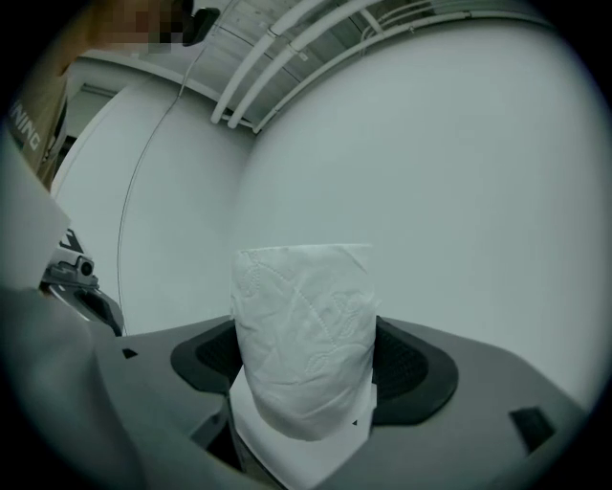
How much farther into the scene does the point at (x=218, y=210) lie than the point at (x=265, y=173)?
Looks like 25.8 centimetres.

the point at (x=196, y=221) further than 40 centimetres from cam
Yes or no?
Yes

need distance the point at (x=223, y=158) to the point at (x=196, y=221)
Somewhere around 66.6 centimetres.

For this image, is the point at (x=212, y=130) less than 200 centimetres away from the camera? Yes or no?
Yes

